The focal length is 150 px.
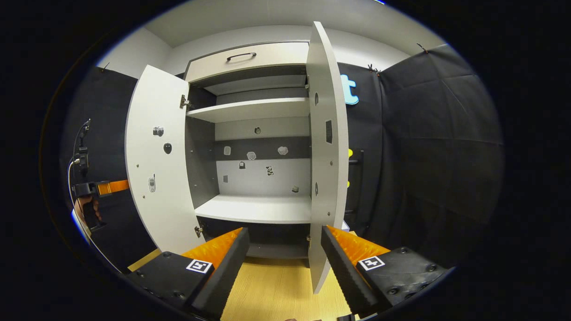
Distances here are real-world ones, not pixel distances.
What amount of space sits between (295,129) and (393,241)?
39.72 inches

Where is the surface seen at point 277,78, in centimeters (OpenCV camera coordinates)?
(-2.9, -37.1, 51.2)

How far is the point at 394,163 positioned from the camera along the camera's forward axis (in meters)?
0.756

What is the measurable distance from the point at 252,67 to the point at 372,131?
2.711 ft

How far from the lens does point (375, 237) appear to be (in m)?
0.816

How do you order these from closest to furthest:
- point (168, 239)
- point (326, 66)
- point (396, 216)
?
point (326, 66) < point (168, 239) < point (396, 216)

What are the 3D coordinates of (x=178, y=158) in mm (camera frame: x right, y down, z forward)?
(-363, -8, 415)

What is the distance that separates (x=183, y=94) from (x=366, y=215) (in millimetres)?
1302

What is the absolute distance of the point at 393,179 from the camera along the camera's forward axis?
0.757m

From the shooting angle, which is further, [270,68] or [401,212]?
[401,212]

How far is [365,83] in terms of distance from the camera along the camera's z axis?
0.816 meters

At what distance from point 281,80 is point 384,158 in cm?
82.7

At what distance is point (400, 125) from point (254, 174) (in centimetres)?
91.1

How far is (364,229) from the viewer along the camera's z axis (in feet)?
3.001

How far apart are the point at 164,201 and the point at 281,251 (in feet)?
1.780

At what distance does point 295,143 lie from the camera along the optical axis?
2.303 feet

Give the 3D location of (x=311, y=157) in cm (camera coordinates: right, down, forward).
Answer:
(12.5, -1.4, 70.8)

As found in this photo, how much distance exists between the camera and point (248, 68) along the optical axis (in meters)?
0.392

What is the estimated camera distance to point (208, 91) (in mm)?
557

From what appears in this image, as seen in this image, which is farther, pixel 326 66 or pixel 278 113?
pixel 278 113

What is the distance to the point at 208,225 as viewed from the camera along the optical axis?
543 mm

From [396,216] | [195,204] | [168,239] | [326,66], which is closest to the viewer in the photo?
[326,66]

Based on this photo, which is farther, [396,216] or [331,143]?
[396,216]
